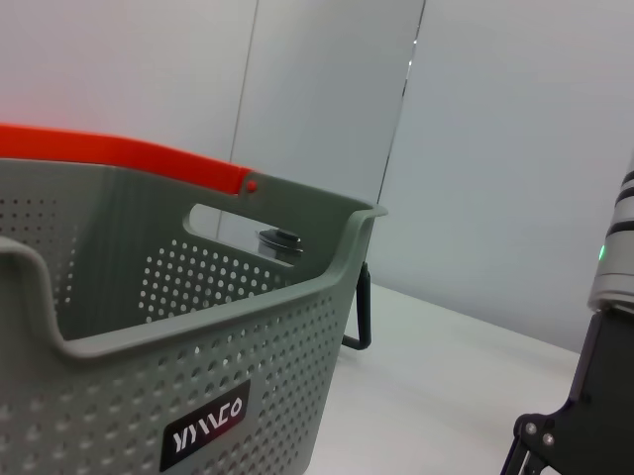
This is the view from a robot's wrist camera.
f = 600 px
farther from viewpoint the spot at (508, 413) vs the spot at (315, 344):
spot at (508, 413)
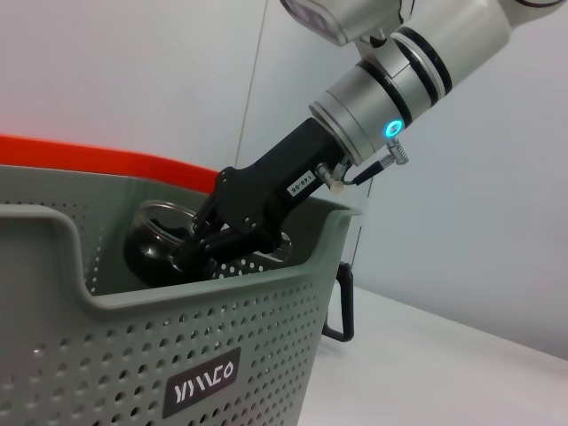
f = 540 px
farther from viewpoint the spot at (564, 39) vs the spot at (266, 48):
spot at (564, 39)
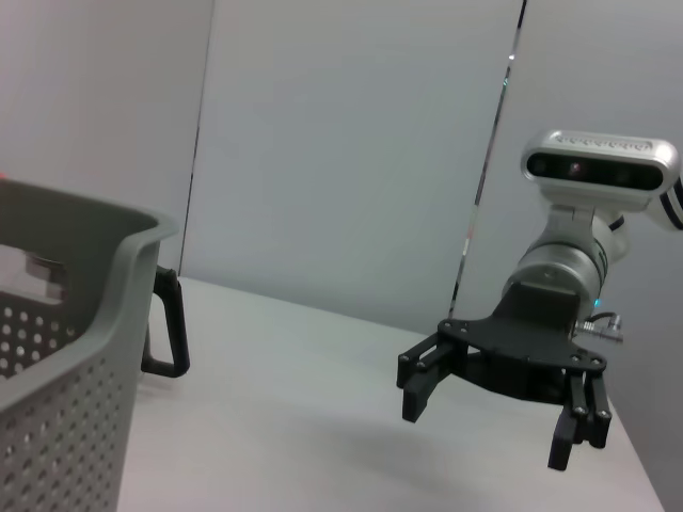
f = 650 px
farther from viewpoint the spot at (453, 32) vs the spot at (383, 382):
spot at (453, 32)
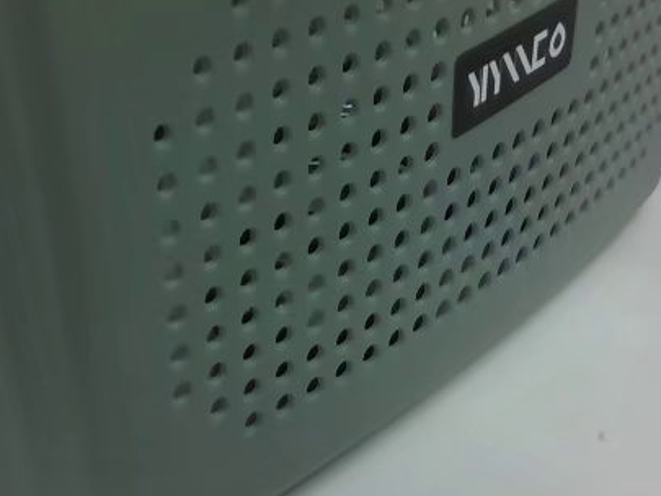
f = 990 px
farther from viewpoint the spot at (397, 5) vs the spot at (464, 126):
spot at (464, 126)
